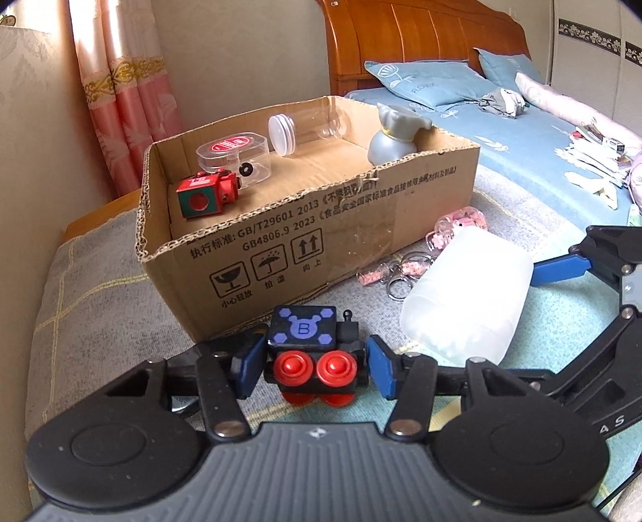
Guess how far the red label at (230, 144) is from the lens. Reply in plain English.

The distance from the camera to the red label at (230, 144) comes out to 11.6 inches.

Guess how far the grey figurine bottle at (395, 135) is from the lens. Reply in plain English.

The distance from the camera to the grey figurine bottle at (395, 135) comes out to 9.4 inches.

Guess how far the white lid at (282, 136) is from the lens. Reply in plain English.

The distance from the camera to the white lid at (282, 136) comes out to 12.9 inches.

